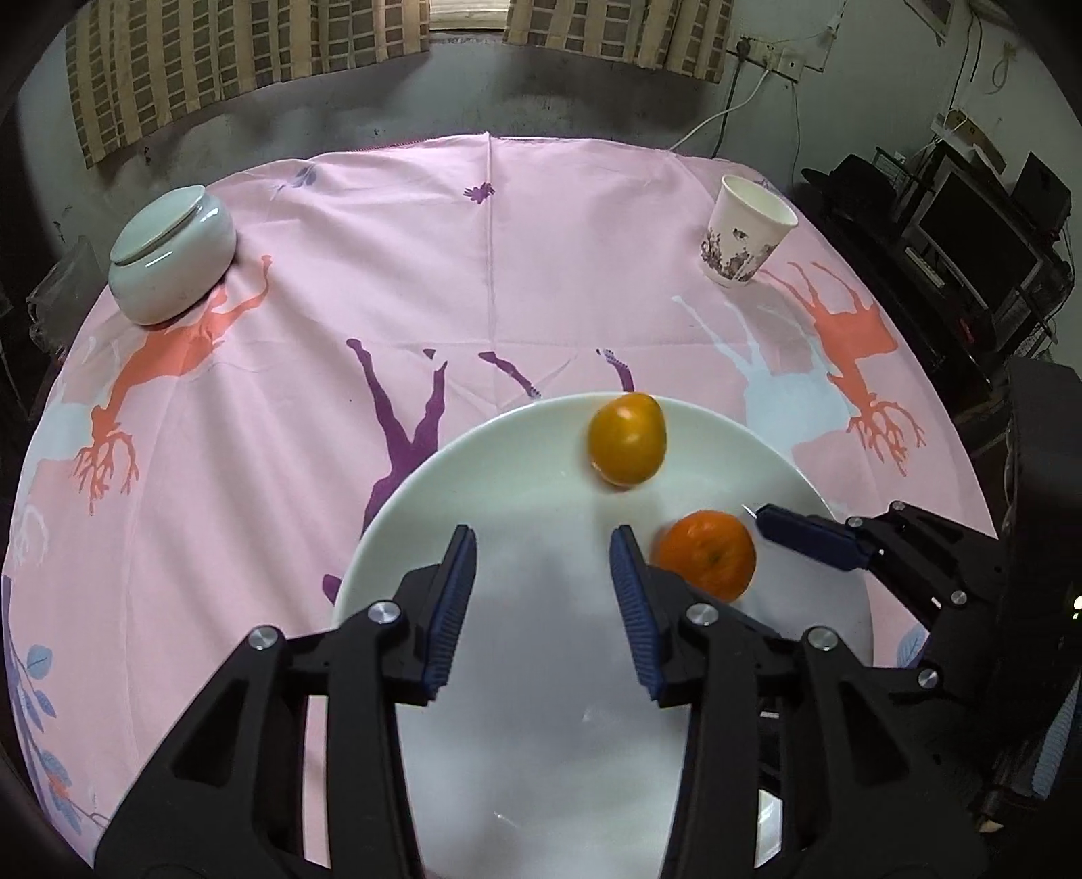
Check whether the yellow-orange fruit at pixel x=627, y=440 measures more than 0.7 inches from side to side. Return JSON. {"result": true}
Any idea how far the paper cup at pixel x=744, y=230 is from the yellow-orange fruit at pixel x=627, y=440? (Unit: inches) Return JSON. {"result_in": 9}
Using depth, how far is the orange mandarin at pixel x=709, y=555 from the large white plate at pixel x=514, y=474? (Unit: inches) Return JSON. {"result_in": 4}
Which one is more in the foreground, the paper cup at pixel x=744, y=230 or the large white plate at pixel x=514, y=474? Return JSON. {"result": "large white plate"}
